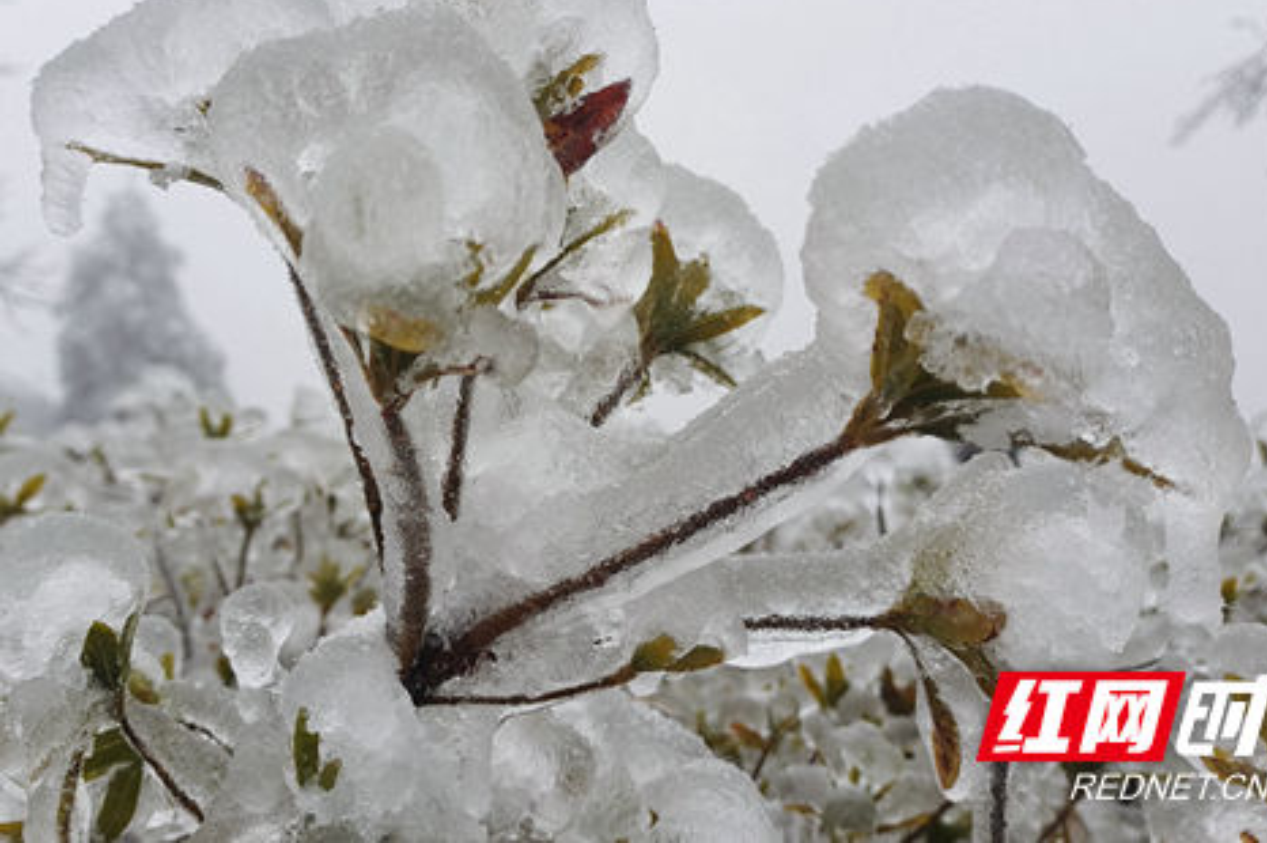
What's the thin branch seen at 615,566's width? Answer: 0.3cm
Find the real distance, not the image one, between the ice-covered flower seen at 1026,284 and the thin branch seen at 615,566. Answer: 7.4cm
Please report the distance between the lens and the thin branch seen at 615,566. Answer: 32.5cm
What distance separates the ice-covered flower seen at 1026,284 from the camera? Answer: 30.6cm
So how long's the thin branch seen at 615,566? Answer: 7.4cm
